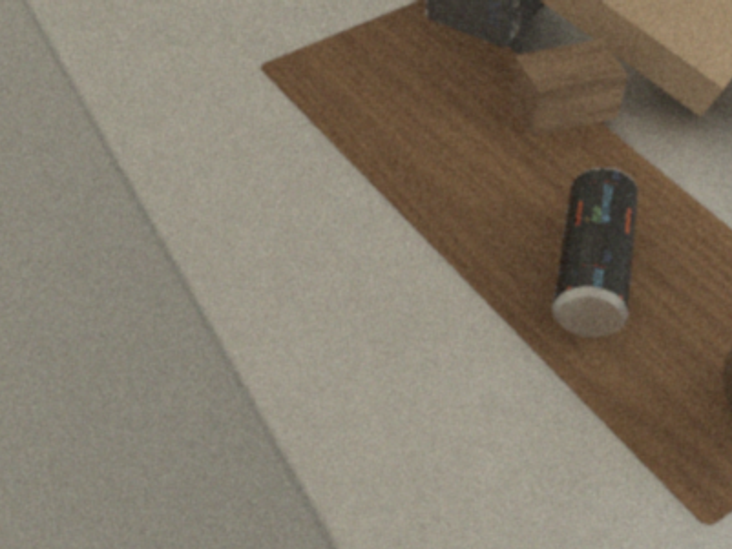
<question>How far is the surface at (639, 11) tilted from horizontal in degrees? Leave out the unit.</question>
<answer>19</answer>
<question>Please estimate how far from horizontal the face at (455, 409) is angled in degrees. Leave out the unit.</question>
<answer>0</answer>
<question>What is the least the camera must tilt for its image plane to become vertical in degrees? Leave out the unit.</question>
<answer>49</answer>
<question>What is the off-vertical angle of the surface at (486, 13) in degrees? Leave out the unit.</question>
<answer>0</answer>
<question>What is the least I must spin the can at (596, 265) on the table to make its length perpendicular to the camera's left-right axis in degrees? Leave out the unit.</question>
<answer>13</answer>
